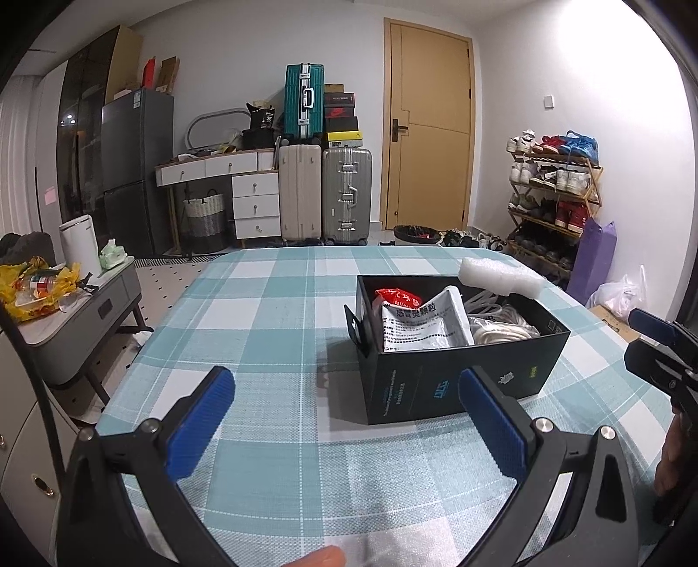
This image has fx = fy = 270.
whats closer to the camera the spot at [210, 125] or the spot at [451, 121]

The spot at [210, 125]

Is the spot at [463, 488] more in the foreground than the spot at [263, 327]? (yes/no)

Yes

Estimate depth: the spot at [383, 158].

2.18 m

Which is closer to the camera if you compare the spot at [281, 135] and the spot at [204, 308]?

The spot at [204, 308]

Let me check the distance from the spot at [263, 327] to the spot at [463, 488].

0.26 m

